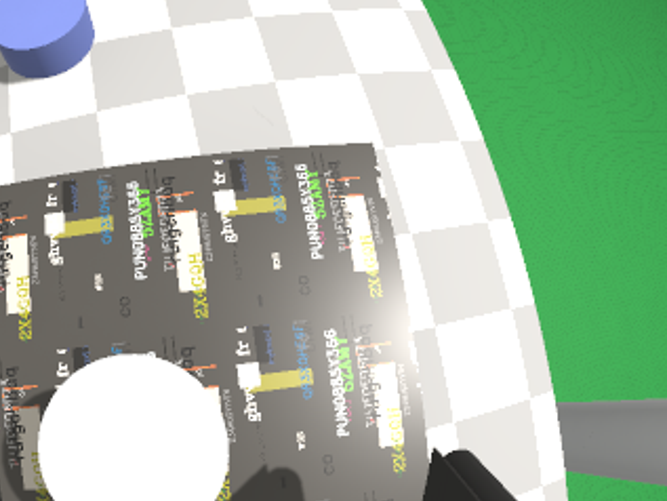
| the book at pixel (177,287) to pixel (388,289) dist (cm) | 6.8 |
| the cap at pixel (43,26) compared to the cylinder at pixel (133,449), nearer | cylinder |
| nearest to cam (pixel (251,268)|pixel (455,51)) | pixel (251,268) |
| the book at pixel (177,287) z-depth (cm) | 15.7 |
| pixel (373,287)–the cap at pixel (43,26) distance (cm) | 16.2 |
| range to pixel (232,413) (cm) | 15.0 |
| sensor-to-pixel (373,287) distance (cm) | 17.2 |
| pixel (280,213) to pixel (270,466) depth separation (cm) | 2.3 |
